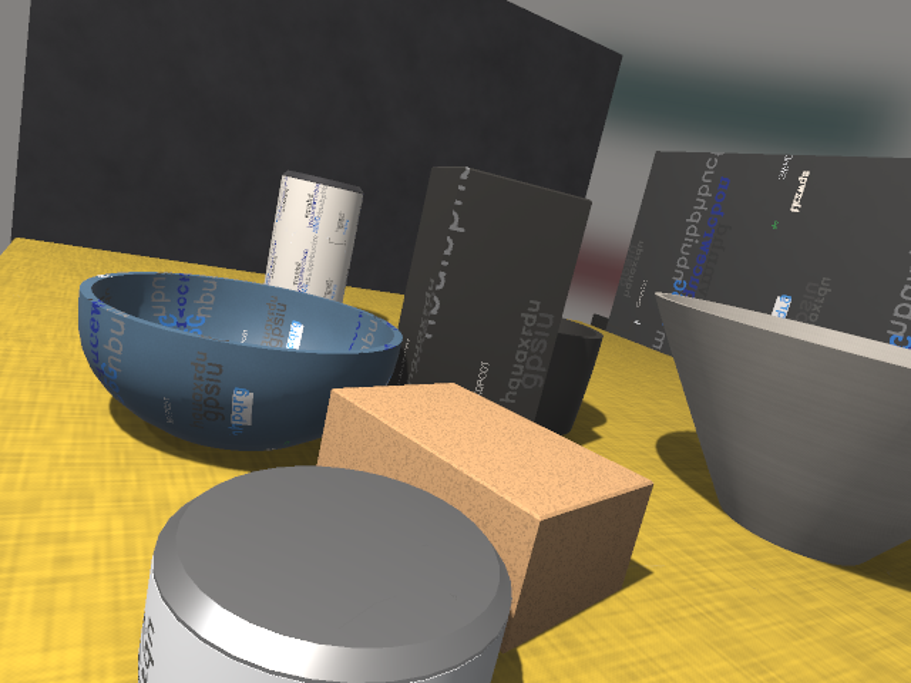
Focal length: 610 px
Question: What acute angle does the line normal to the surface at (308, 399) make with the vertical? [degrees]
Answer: 77 deg

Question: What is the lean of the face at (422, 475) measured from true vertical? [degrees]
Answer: 0 deg

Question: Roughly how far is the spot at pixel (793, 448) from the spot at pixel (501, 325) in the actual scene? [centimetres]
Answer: 13.5 centimeters

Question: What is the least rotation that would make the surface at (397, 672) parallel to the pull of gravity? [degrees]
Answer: 44 deg

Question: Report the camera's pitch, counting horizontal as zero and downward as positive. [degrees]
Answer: 11 deg

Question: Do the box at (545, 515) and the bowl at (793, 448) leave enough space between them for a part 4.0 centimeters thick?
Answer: yes

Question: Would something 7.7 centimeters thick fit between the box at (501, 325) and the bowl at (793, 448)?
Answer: no

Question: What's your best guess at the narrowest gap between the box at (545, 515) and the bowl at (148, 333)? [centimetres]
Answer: 0.6 centimeters

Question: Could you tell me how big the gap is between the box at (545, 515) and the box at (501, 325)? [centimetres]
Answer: 1.0 centimeters

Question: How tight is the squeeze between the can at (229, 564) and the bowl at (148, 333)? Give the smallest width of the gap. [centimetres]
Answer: 5.0 centimeters

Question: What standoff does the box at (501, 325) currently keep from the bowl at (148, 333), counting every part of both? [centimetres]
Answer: 0.5 centimeters

